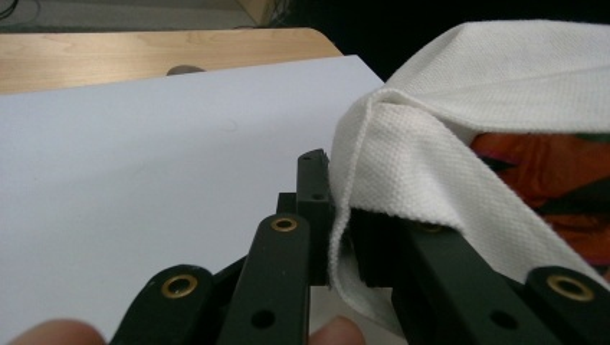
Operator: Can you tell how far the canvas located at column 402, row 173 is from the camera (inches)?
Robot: 3.0
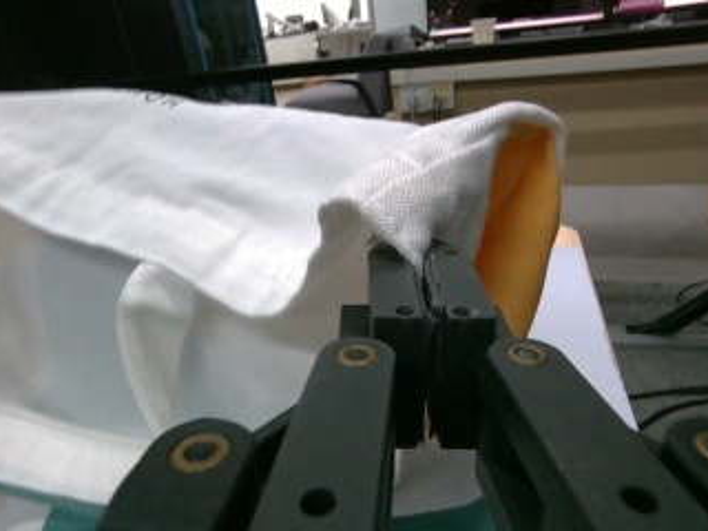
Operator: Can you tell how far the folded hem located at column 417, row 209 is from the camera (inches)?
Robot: 4.9
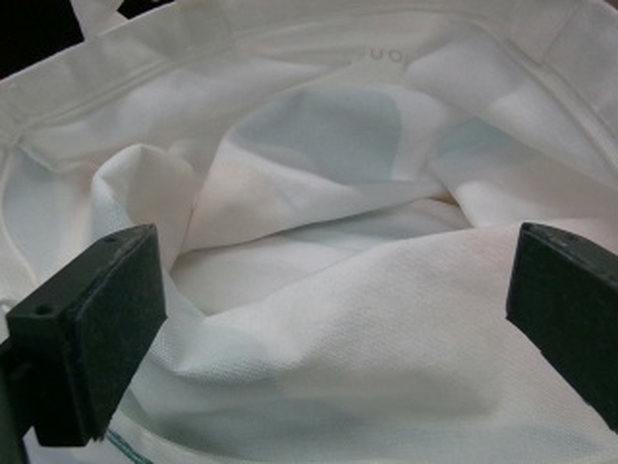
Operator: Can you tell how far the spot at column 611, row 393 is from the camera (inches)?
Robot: 2.8
